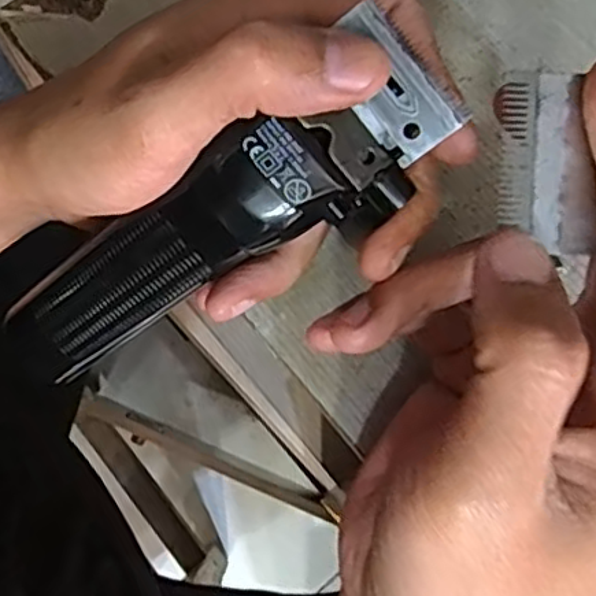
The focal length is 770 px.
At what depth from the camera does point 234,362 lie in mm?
558

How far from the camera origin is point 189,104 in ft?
0.619

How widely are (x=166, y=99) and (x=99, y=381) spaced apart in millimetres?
1018

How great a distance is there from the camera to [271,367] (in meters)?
0.556

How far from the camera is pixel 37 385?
1.883 ft

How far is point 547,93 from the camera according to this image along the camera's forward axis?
19.9cm

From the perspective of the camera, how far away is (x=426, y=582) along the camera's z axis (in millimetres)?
200

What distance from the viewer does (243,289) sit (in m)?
0.233

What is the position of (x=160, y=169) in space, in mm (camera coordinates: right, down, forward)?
(-37, -35, 203)

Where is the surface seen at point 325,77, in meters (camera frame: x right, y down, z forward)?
(0.006, -0.054, 0.184)

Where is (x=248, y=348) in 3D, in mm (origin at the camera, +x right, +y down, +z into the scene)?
(-37, 33, 551)

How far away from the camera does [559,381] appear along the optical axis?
0.179m

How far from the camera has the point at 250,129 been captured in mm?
202

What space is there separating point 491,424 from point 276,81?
91mm
